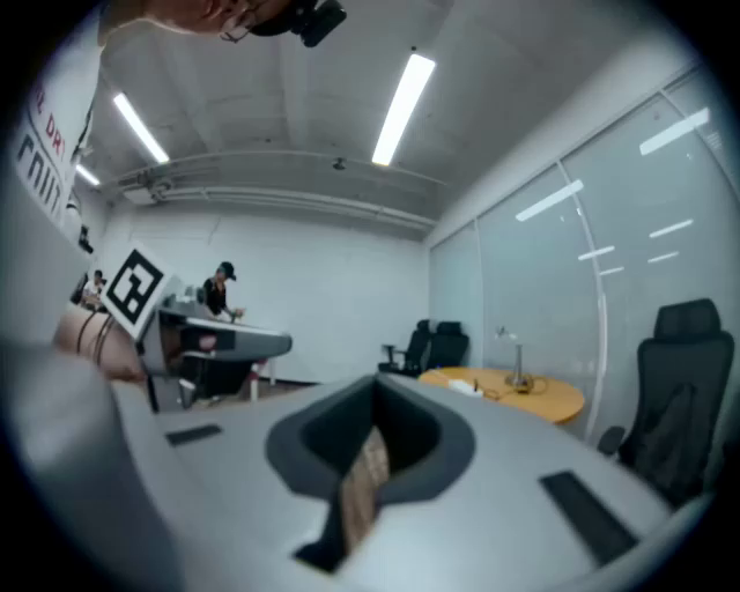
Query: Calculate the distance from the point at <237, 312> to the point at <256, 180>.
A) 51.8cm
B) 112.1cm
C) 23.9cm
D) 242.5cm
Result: D
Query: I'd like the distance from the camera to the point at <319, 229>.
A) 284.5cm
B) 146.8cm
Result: A
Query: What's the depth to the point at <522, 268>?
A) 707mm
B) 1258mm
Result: B
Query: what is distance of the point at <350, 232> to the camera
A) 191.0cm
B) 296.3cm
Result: B
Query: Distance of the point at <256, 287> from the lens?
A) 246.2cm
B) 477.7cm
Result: A
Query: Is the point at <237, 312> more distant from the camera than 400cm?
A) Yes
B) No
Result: B
